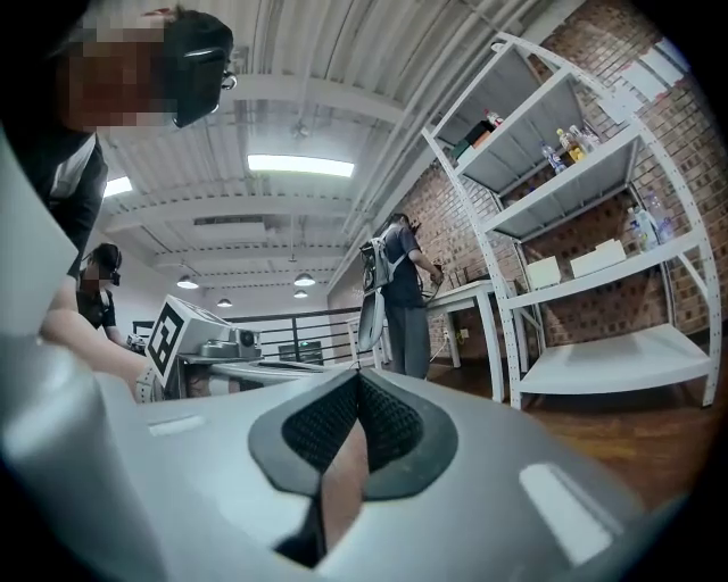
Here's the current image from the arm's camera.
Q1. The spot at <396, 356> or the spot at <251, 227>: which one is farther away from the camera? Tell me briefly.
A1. The spot at <251, 227>, by depth.

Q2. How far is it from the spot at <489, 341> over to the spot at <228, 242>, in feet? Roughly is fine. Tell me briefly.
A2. Roughly 15 ft.

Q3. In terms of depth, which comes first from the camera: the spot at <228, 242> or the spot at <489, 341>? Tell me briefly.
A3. Should be the spot at <489, 341>.

